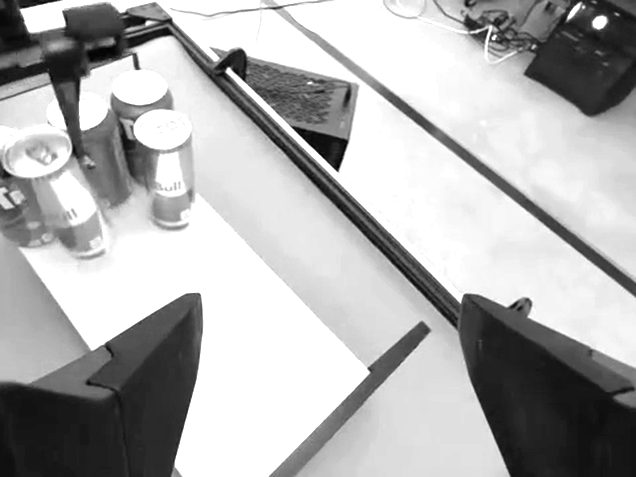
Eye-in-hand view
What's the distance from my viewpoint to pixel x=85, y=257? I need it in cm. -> I'd say 43.0 centimetres.
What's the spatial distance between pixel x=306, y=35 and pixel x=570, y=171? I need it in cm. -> It's about 155.4 centimetres.
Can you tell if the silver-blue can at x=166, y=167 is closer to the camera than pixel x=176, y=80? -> yes
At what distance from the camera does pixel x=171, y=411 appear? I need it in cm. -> Depth: 8.3 centimetres.
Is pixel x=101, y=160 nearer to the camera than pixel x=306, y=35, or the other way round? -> Pixel x=101, y=160.
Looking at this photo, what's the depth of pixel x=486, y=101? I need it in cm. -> Maybe 235.2 centimetres.
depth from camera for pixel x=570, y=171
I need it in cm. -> About 214.5 centimetres.
